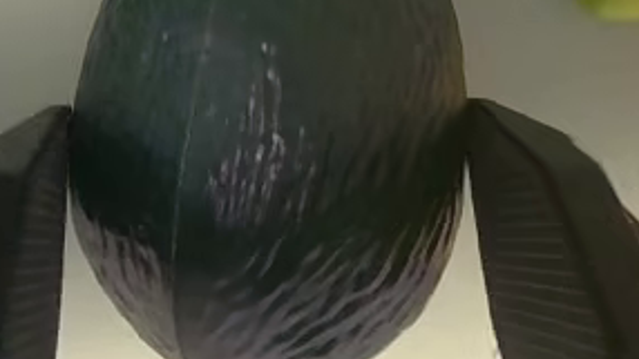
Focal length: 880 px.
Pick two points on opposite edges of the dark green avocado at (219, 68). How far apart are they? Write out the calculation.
Real span: about 5.1 cm
Endpoints: (83, 68), (461, 68)
Span in pixels = 461 - 83 = 378 px
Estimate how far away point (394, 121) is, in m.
0.109
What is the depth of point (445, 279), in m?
0.176
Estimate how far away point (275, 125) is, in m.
0.103
